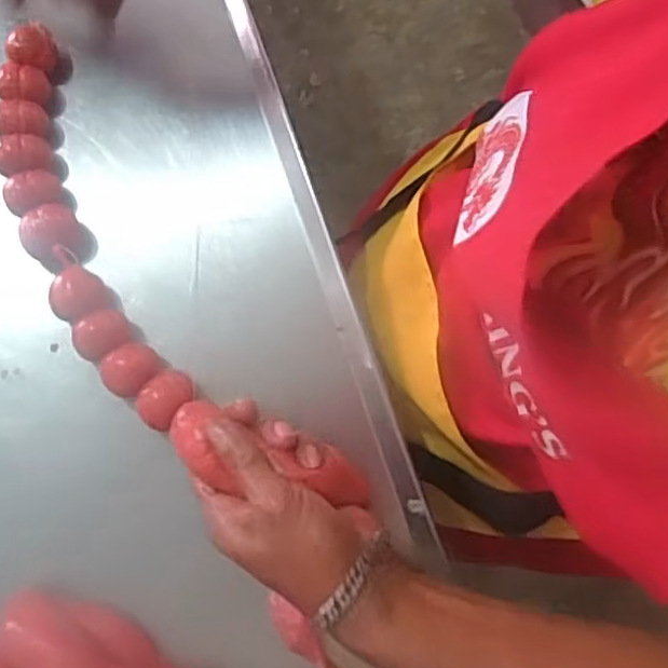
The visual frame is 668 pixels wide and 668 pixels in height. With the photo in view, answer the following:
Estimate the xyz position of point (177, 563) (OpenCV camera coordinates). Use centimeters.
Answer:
(-10.3, 13.8, 46.8)

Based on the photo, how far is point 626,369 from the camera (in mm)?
275

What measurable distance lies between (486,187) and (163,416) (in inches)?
9.40

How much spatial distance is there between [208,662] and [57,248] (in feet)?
0.88

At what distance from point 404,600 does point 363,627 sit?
0.082 ft

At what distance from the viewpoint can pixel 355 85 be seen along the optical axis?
1.39m

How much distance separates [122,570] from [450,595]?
0.646ft

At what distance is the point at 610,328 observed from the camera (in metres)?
0.28

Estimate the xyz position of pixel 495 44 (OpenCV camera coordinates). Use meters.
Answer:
(0.327, -0.610, 1.450)

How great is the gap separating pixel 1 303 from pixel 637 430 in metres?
0.39

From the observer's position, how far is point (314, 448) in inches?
17.10

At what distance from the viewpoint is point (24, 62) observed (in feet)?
1.54

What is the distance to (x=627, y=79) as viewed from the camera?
257 mm

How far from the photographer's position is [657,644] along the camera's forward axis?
14.96 inches

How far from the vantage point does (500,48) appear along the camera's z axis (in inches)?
57.03

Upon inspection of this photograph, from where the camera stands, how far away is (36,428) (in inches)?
18.37

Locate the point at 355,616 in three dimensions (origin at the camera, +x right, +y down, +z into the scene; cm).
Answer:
(0.6, 13.6, 39.3)
